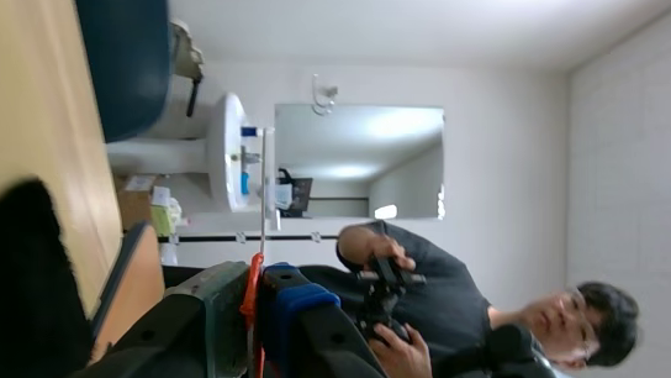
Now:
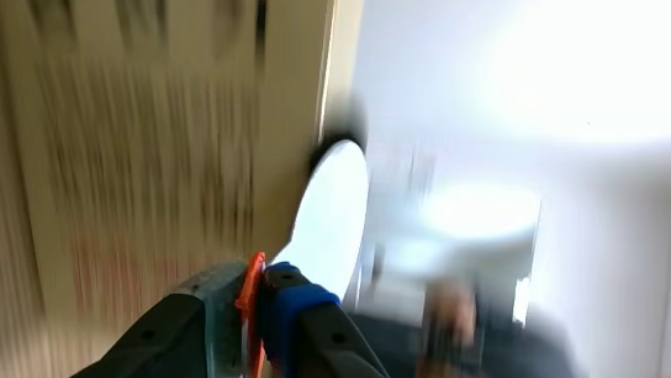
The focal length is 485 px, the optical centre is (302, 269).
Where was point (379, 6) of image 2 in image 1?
out of view
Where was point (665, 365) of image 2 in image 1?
[570, 246]
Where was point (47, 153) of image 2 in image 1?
out of view
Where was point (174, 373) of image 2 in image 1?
on the gripper
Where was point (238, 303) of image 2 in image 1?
on the gripper
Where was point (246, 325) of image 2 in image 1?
on the gripper
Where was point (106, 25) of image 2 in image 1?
out of view
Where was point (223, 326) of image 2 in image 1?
on the gripper
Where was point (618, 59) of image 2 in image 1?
out of view
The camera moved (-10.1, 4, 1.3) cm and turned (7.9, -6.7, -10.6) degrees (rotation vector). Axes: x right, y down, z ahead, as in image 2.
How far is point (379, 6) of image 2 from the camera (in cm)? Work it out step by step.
Same point in image 1: out of view, so can't triangulate
Depth: about 175.1 cm
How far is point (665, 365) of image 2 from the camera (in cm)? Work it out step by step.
Same point in image 1: (570, 246)
Lens distortion: too large to triangulate
Depth: about 245.6 cm
